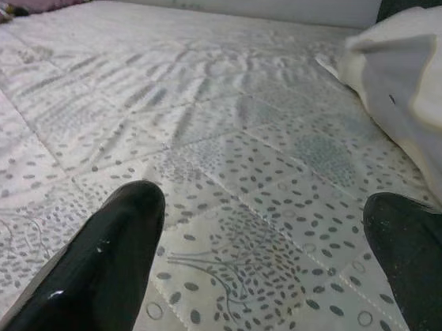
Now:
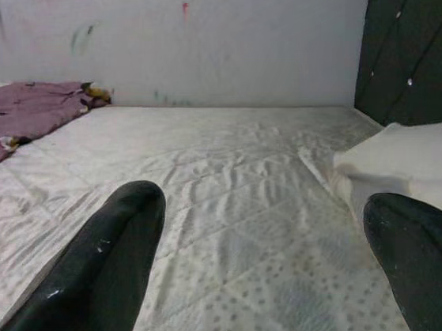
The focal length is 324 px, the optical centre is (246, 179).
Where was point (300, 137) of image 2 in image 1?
[318, 46]
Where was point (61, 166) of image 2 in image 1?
[65, 35]
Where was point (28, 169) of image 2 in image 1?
[28, 33]
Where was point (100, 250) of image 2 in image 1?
on the gripper
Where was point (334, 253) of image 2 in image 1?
[353, 125]
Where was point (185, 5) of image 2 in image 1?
out of view
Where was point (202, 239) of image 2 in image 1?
[218, 99]
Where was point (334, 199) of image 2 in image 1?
[350, 90]
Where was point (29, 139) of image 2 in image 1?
[26, 12]
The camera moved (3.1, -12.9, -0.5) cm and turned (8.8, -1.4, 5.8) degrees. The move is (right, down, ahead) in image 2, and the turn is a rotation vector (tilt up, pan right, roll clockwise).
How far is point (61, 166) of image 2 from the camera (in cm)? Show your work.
Match in image 1: (65, 35)
Lens distortion: small
Corrected for the turn = (65, 35) rotated by (-8.8, 1.4, -5.8) degrees = (73, 110)
Parallax in y = 110 - 166 = -56 px
Pixels from centre = 110 - 179 = -69 px
Depth = (focal length · move down - pixels from centre · move ahead) / parallax = (324 · (-12.9) - (-69) · (-0.5)) / (-56) = (-4179.6 - 34.5) / (-56) = -4214.1 / (-56) = 75.3 cm
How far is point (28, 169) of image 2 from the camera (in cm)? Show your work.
Match in image 1: (28, 33)
Lens distortion: small
Corrected for the turn = (28, 33) rotated by (-8.8, 1.4, -5.8) degrees = (39, 112)
Parallax in y = 112 - 169 = -57 px
Pixels from centre = 112 - 179 = -67 px
Depth = (focal length · move down - pixels from centre · move ahead) / parallax = (324 · (-12.9) - (-67) · (-0.5)) / (-57) = (-4179.6 - 33.5) / (-57) = -4213.1 / (-57) = 73.9 cm
